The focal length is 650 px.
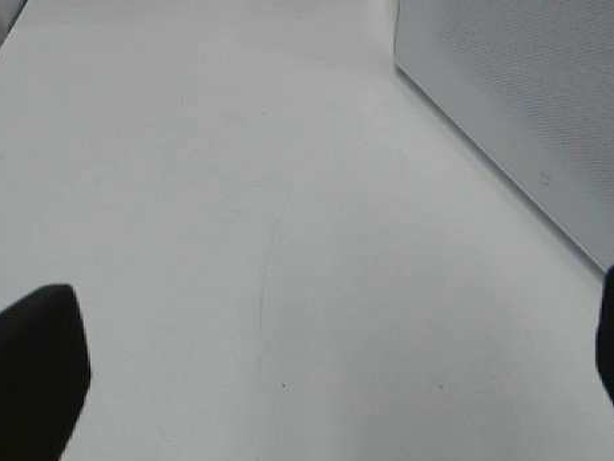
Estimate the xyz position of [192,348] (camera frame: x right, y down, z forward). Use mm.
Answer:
(-67, 69, 399)

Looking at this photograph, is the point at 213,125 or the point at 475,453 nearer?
the point at 475,453

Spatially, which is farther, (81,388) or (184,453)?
(184,453)

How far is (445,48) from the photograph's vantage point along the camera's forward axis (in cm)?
46.0

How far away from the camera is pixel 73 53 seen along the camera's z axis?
561mm

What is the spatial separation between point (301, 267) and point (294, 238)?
0.077 ft

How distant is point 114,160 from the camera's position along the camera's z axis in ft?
1.602

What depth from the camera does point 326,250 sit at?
0.435m

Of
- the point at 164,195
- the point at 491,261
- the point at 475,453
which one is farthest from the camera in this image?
the point at 164,195

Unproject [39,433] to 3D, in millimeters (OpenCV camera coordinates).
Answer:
(-42, 32, 110)

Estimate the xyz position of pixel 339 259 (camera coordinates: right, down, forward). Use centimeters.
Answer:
(2.1, 1.9, 43.1)

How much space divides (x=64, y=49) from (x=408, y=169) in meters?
0.314

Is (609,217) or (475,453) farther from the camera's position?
(609,217)

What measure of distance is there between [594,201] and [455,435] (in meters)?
0.162

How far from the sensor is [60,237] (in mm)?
449

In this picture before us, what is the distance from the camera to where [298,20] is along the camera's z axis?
1.901 feet

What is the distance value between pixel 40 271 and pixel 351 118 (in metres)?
0.243

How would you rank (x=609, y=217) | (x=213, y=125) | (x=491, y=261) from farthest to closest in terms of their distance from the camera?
(x=213, y=125) → (x=491, y=261) → (x=609, y=217)

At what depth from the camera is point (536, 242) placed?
17.02 inches

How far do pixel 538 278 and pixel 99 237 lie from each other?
289 millimetres

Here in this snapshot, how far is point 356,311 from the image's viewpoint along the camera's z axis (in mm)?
409

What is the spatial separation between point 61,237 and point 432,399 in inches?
10.24

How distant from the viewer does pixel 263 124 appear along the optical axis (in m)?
0.505
